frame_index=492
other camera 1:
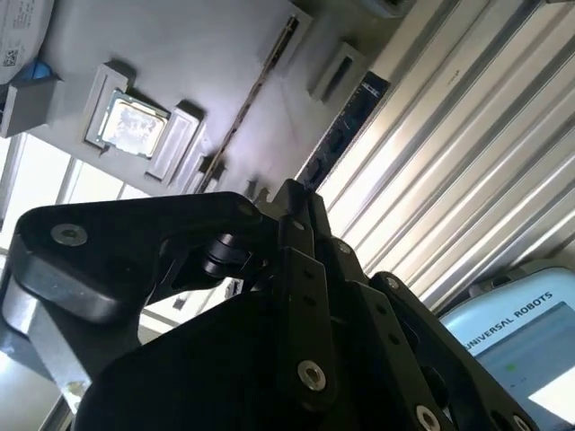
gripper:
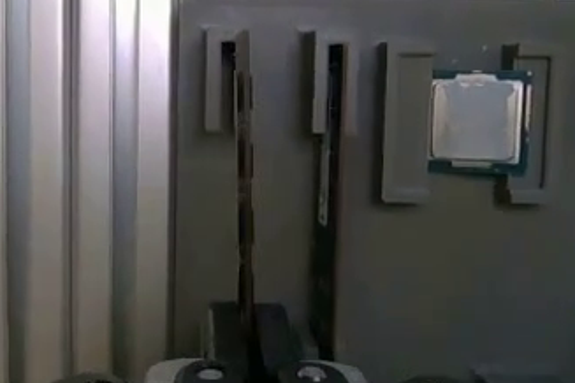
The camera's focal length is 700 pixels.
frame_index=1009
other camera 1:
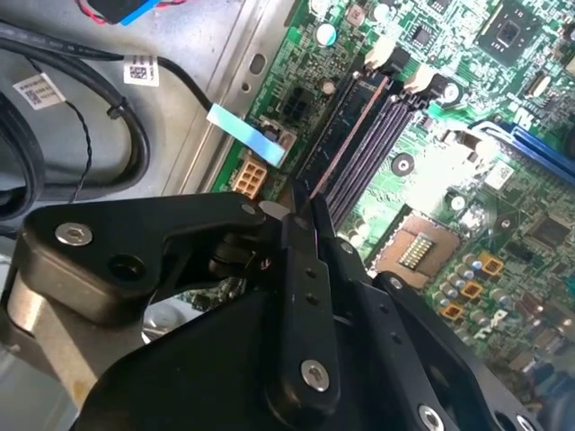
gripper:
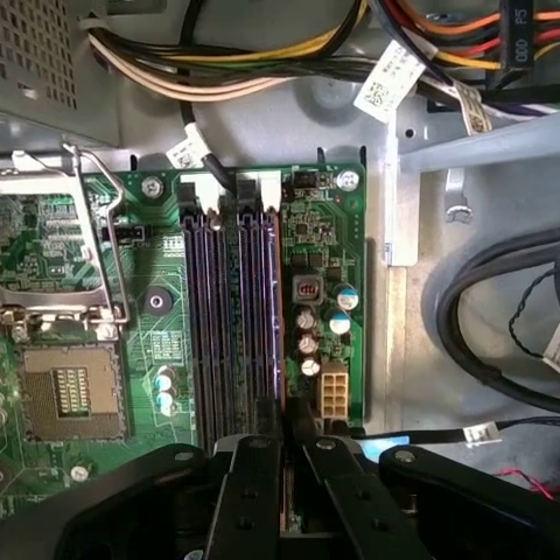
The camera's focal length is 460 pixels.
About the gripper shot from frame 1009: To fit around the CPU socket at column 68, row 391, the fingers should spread 4.0 cm.
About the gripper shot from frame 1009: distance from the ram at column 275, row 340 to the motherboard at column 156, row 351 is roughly 4.8 cm
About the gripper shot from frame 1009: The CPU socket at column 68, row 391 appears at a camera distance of 18.7 cm.
